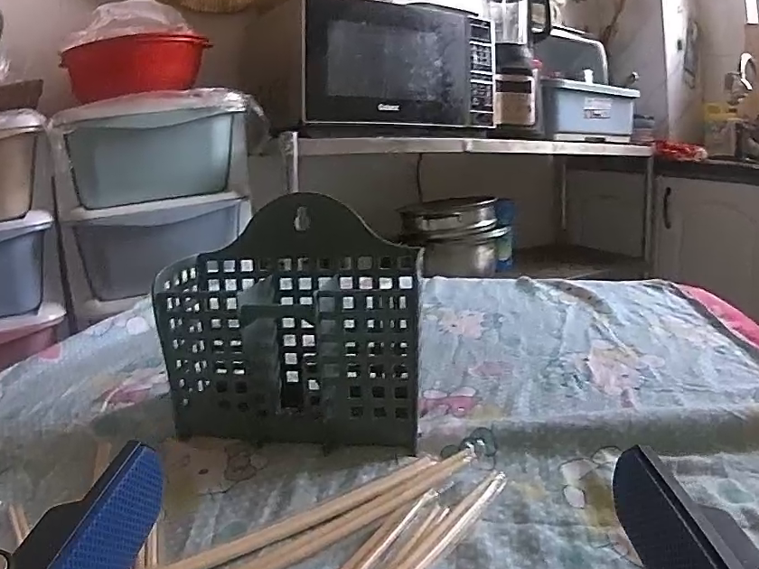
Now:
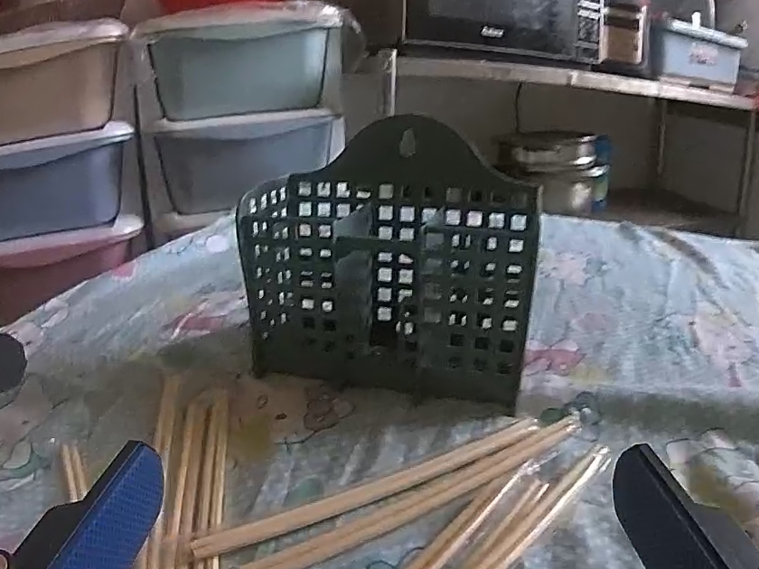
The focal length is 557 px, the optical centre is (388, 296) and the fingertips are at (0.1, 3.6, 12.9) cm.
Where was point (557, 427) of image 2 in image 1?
[453, 460]
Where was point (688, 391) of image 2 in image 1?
[580, 417]
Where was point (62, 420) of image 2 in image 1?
[6, 486]
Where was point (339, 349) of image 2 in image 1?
[251, 408]
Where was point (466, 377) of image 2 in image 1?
[368, 425]
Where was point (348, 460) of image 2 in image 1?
[266, 503]
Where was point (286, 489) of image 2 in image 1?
[213, 532]
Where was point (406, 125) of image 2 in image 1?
[298, 202]
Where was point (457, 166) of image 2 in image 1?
[348, 237]
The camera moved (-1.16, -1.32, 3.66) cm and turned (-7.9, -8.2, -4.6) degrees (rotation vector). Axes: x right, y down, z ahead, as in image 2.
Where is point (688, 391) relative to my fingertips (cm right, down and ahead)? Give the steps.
Same point in image 1: (580, 417)
Lens distortion: too large to triangulate
Depth ≈ 30.0 cm
Right of the camera ≈ 18.3 cm
Down from the camera ≈ 5.8 cm
From the fingertips = (right, down, depth) − fingertips = (18.3, 5.8, 30.0) − (0.1, 3.6, 12.9) = (18.2, 2.2, 17.1) cm
Between the fingers? no
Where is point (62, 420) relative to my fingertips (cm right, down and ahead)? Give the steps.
Same point in image 1: (6, 486)
Lens distortion: too large to triangulate
Depth ≈ 29.1 cm
Right of the camera ≈ -19.9 cm
Down from the camera ≈ 7.5 cm
From the fingertips = (right, down, depth) − fingertips = (-19.9, 7.5, 29.1) − (0.1, 3.6, 12.9) = (-20.0, 3.9, 16.2) cm
Between the fingers? no
